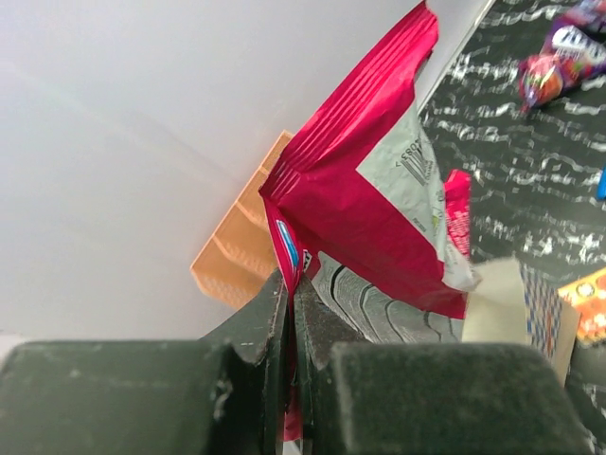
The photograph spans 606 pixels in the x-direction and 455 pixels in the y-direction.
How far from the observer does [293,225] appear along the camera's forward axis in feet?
0.465

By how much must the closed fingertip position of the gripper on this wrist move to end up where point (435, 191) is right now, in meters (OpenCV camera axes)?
(0.062, -0.036, 0.011)

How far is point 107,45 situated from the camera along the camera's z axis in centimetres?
53.1

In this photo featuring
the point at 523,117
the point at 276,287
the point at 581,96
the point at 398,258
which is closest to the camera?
the point at 276,287

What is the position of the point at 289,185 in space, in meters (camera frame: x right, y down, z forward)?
(-0.002, -0.016, 0.134)

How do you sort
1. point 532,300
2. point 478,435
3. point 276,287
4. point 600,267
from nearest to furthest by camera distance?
point 478,435 → point 276,287 → point 532,300 → point 600,267

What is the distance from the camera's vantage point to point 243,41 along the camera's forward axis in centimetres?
61.8

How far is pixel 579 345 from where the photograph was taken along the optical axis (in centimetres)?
50.8

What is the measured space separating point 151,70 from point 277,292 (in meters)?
0.572

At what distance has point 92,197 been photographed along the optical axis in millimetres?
596

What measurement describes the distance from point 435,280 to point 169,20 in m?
0.567

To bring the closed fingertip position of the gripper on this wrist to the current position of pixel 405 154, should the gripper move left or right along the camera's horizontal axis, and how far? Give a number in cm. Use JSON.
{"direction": "right", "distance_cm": 4.5}

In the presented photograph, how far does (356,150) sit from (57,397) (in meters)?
0.121

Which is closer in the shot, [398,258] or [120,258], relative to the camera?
[398,258]

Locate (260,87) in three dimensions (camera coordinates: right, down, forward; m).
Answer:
(-0.063, -0.255, 0.664)

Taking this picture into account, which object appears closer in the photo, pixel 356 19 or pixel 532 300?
pixel 532 300

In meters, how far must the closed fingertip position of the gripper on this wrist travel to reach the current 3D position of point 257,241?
0.637

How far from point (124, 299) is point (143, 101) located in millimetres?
358

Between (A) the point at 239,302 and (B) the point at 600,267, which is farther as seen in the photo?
(A) the point at 239,302

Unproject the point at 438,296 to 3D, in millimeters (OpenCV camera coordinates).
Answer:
(76, 35, 197)

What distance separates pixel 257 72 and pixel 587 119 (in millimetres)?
562

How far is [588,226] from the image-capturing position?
554mm

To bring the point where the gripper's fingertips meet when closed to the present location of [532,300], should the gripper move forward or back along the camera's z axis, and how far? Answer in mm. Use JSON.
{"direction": "forward", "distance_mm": 193}

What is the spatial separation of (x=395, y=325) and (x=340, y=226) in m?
0.072

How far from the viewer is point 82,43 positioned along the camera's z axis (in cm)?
51.7

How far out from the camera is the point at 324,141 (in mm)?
130

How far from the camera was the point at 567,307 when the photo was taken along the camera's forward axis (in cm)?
46.2
